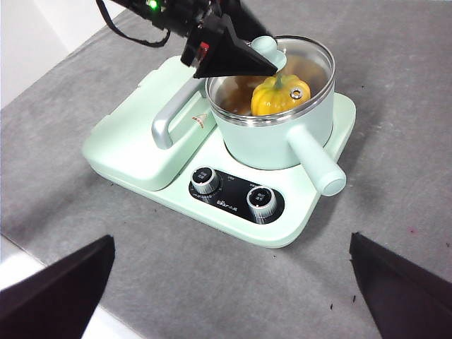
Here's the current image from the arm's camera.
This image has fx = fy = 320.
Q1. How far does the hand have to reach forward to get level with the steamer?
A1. 9.7 inches.

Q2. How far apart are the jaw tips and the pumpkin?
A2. 12.7 inches.

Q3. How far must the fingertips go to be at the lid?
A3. 12.8 inches.

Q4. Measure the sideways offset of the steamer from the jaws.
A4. Right: 2.0 inches.

